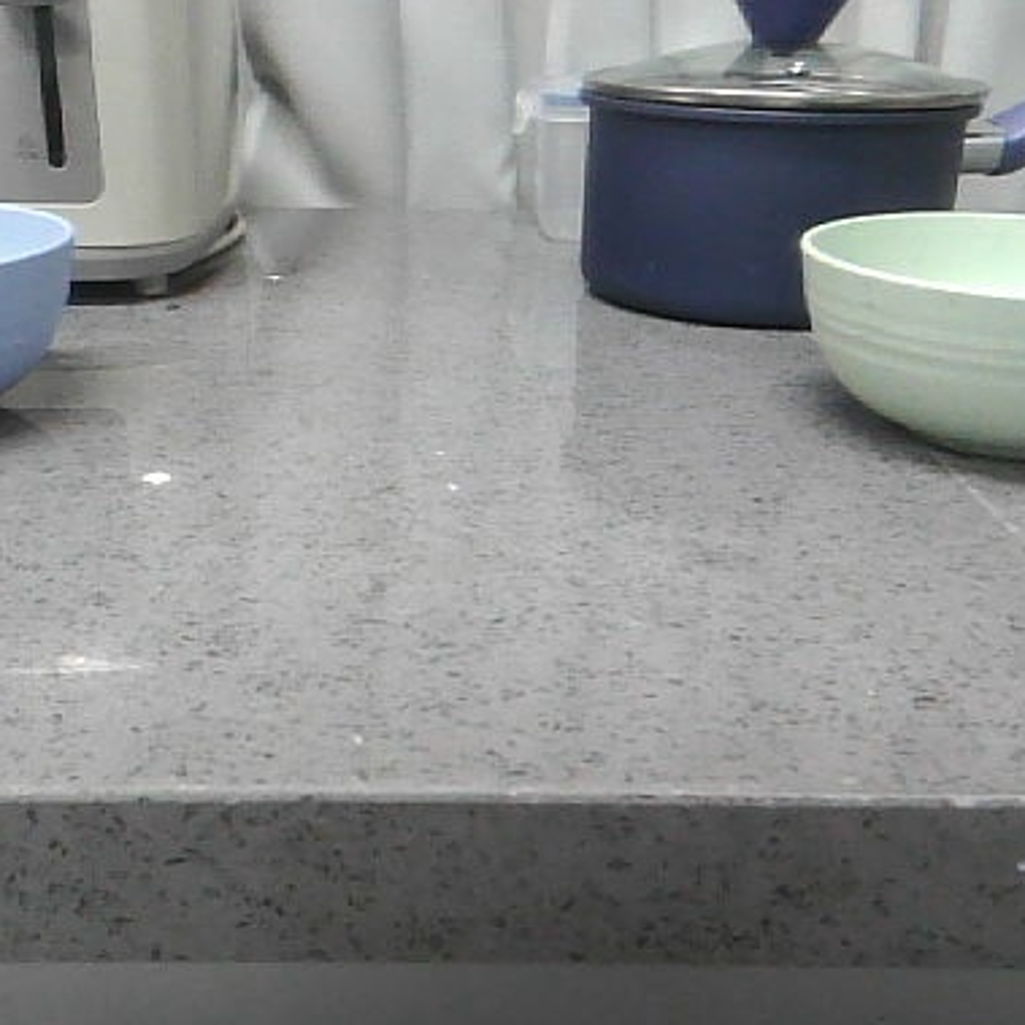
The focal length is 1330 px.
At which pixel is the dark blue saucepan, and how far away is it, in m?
(709, 174), 0.528 m
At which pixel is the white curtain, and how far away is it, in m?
(385, 68), 0.836 m
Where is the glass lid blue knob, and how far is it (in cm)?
(796, 12), 55.4 cm
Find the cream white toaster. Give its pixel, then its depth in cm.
(82, 79), 54.2 cm
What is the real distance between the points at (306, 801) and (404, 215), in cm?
66.8
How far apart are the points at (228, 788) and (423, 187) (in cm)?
64.6
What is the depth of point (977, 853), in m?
0.247
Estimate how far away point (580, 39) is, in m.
0.794
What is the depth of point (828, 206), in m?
0.524
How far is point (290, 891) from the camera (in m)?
0.252
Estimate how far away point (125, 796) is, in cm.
24.4
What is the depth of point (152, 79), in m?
0.555
